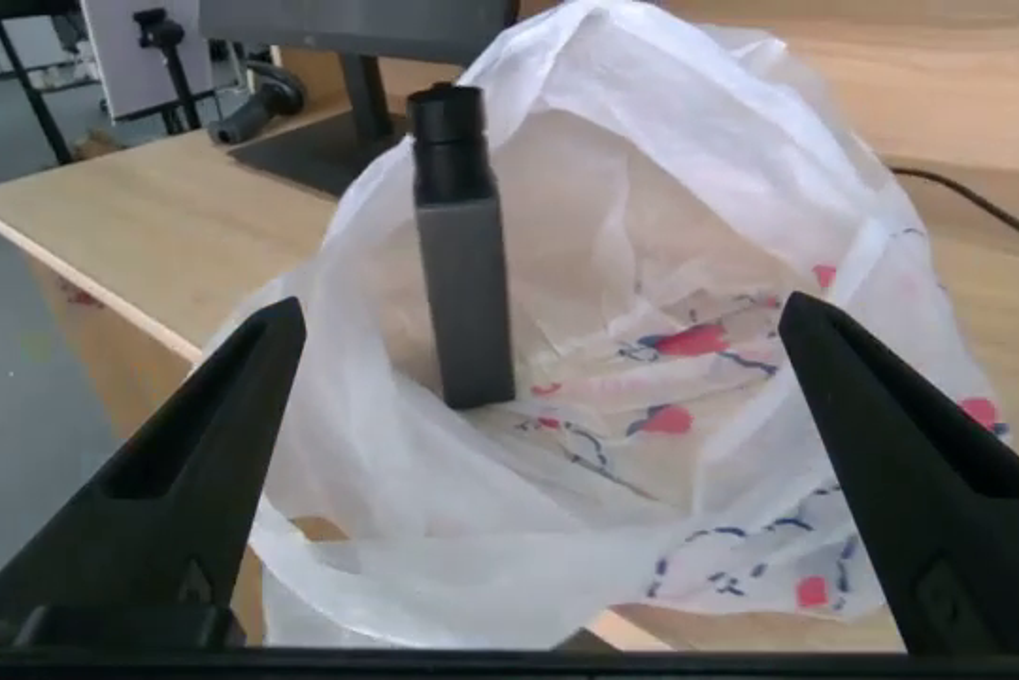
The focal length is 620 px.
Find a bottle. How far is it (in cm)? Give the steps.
Position in the image: (463, 246)
Opposite edges: (444, 83), (478, 406)
Apparent size = √((478 − 444)² + (406 − 83)²) = 325 px
True size ≈ 14.3 cm
Distance from the camera = focal length × true size / apparent size = 620 × 14.3 / 325 = 27.3 cm
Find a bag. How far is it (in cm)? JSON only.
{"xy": [751, 471], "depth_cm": 21.1}
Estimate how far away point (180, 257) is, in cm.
49.5
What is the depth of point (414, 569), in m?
0.182
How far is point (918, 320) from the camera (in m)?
0.219
